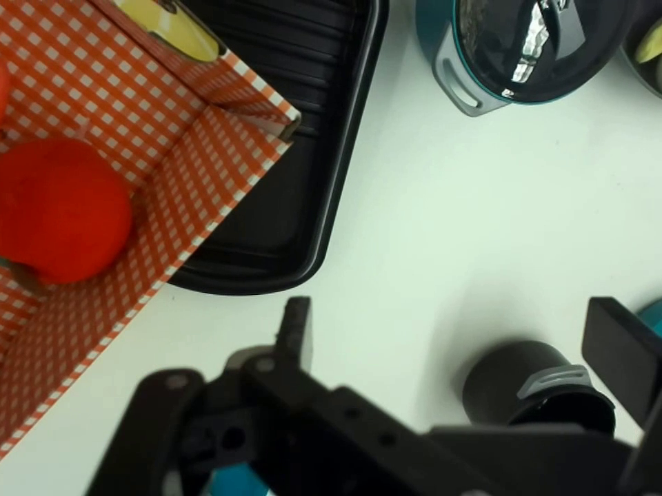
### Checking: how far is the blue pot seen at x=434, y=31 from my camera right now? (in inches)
About 12.7 inches

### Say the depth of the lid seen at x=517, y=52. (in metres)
About 0.296 metres

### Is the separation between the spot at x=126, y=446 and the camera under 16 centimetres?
Yes

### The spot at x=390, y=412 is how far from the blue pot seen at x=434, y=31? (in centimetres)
About 35.7 centimetres

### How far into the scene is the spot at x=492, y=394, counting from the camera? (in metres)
About 0.435 metres

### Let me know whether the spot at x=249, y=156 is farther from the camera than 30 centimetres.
No

